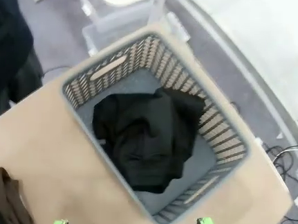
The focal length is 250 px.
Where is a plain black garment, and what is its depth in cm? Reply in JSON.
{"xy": [148, 141], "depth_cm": 36.5}
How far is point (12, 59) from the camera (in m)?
0.591
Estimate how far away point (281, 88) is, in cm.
145.2
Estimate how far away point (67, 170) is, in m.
0.504
